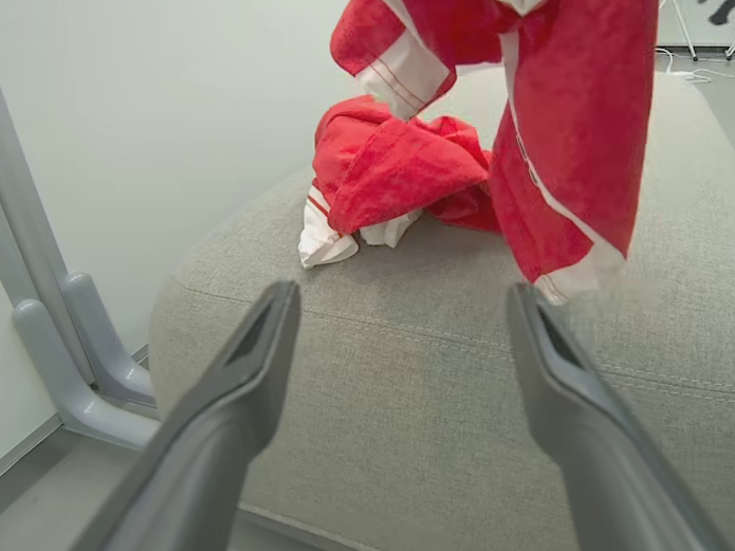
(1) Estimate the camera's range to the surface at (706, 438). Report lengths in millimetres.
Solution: Approximately 279mm
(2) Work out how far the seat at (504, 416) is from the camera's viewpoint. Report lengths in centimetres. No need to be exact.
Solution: Approximately 32cm
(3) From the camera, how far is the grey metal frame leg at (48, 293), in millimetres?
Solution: Approximately 614mm
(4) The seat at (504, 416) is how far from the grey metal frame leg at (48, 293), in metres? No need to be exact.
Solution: Approximately 0.55m
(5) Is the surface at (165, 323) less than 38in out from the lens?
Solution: Yes
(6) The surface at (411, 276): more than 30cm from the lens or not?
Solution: Yes
